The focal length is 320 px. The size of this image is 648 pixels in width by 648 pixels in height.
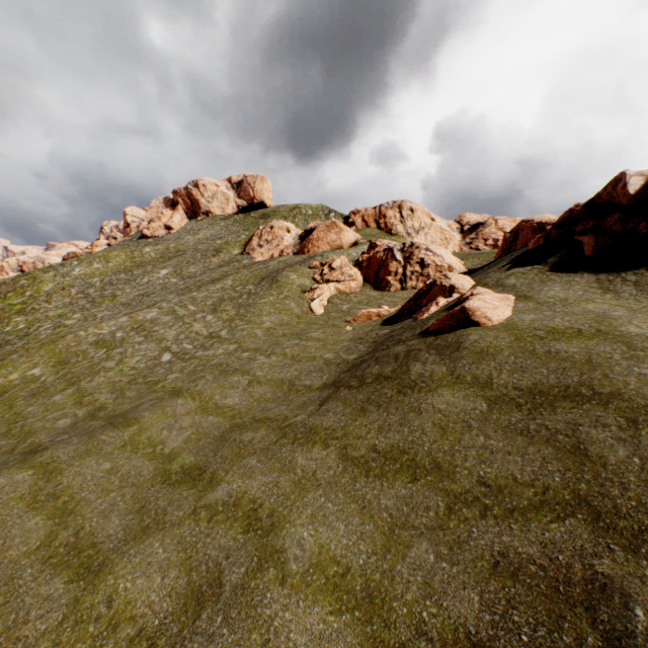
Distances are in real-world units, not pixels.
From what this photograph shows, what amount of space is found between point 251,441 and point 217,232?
69.7 meters

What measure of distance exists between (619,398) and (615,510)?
3.36 meters

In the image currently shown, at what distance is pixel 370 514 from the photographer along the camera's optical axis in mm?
7898

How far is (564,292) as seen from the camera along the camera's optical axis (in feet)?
47.7

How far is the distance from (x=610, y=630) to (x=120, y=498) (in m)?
12.2

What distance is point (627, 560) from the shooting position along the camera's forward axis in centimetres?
533

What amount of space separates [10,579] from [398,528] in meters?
9.91

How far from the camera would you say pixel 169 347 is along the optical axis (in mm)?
25938

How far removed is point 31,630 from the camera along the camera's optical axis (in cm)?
707

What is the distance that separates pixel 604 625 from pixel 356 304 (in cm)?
2766

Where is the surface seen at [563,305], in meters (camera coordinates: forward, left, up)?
(13.37, -9.88, 0.77)

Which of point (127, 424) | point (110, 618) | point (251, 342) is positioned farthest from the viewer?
point (251, 342)

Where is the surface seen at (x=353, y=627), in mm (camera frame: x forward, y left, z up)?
(5922, -546, -5543)

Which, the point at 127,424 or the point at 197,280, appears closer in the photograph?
the point at 127,424

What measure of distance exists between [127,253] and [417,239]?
5560 cm

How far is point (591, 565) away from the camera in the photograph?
547cm

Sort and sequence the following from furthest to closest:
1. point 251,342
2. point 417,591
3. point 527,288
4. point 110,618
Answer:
point 251,342 > point 527,288 > point 110,618 > point 417,591

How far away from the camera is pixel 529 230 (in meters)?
27.4

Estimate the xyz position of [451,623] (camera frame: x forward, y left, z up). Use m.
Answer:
(5.55, -2.18, -5.12)

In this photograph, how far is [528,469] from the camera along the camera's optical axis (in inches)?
299

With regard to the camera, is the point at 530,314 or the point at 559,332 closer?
the point at 559,332

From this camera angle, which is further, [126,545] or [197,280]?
[197,280]

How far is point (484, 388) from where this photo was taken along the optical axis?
10.3 m
